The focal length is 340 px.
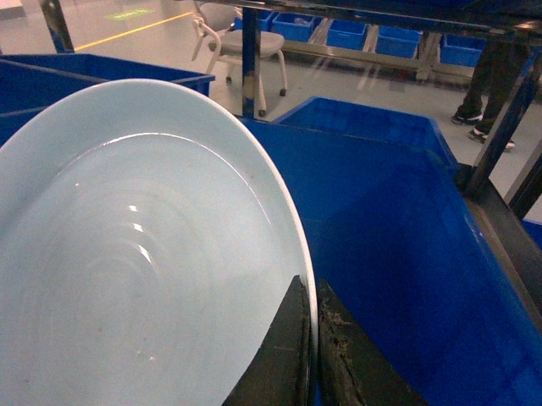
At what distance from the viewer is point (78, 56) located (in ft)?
3.524

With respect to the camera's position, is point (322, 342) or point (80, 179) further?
point (80, 179)

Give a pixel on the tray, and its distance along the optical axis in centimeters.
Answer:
(144, 255), 13.3 centimeters

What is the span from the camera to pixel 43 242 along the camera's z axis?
0.144 meters

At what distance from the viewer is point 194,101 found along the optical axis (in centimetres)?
11.6

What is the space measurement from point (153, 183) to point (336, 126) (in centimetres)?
87.7

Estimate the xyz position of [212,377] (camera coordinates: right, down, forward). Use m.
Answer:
(-0.020, 0.054, 0.108)

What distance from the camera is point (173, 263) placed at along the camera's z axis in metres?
0.128

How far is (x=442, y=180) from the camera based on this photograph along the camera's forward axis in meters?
0.429

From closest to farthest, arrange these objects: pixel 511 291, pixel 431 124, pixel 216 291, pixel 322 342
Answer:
pixel 322 342
pixel 216 291
pixel 511 291
pixel 431 124

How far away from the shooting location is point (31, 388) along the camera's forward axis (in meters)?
0.123

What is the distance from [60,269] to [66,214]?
2.4 centimetres

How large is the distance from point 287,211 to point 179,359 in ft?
0.217

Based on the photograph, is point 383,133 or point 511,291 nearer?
point 511,291

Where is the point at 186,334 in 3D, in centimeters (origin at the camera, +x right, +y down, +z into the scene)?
(-3.1, 4.3, 11.7)

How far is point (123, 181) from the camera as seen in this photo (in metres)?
0.142

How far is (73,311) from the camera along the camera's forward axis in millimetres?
134

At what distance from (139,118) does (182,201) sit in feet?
0.125
